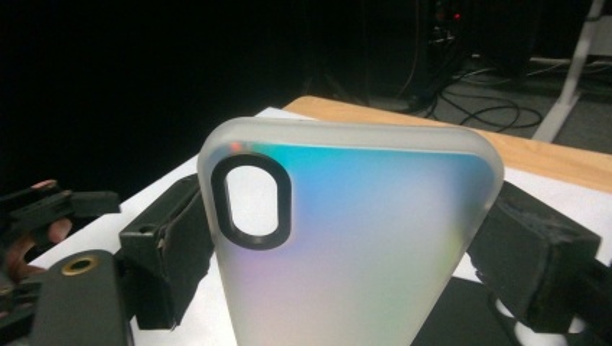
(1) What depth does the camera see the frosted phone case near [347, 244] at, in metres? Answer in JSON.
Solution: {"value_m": 0.078}
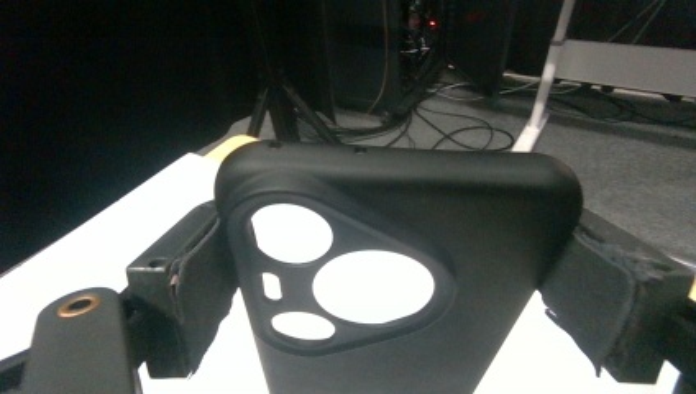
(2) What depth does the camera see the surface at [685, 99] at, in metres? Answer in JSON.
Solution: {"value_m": 1.616}
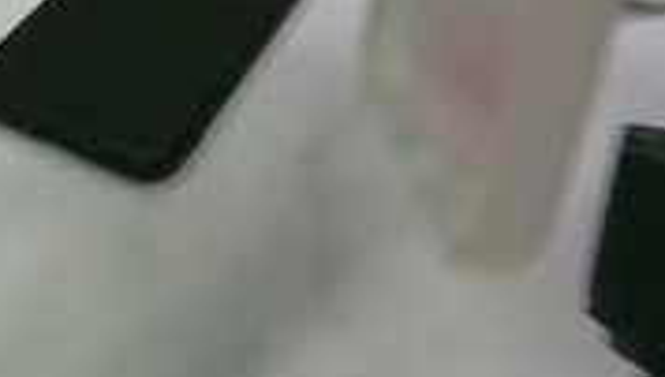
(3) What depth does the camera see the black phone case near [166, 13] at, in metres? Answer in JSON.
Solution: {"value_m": 0.273}
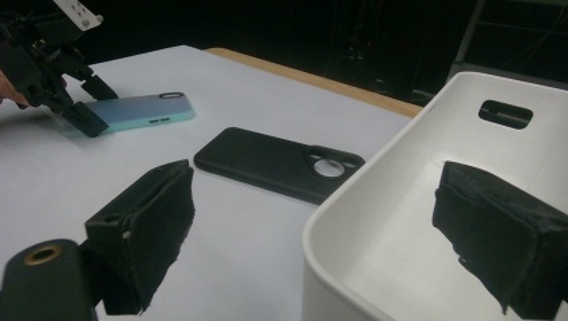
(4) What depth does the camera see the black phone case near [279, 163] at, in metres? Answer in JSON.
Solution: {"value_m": 0.286}
